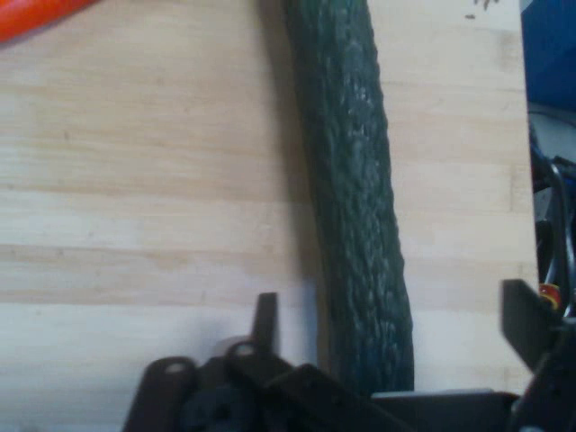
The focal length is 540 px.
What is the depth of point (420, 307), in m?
0.251
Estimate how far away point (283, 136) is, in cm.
25.6
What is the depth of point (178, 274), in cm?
23.7
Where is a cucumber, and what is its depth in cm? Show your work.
Position in the image: (355, 198)
Edge pixels: (314, 199), (391, 189)
Span in the image = √((391 - 314)² + (199 - 189)²) = 78 px
Real span ≈ 3.2 cm
Depth = focal length × real span / span in the image = 540 × 3.2 / 78 = 22.2 cm
